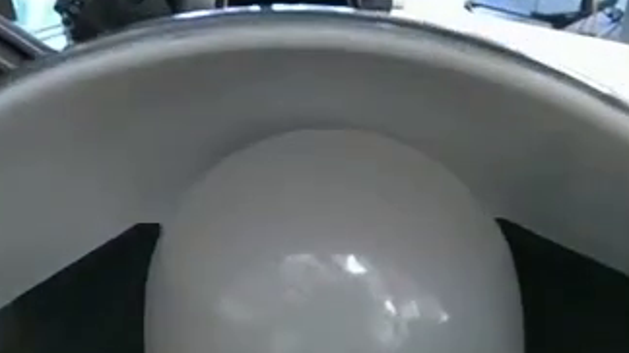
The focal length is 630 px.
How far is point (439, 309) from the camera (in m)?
0.082
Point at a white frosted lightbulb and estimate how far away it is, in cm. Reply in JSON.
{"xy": [331, 305], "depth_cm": 8.2}
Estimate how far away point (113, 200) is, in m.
0.095
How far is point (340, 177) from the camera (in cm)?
8.7
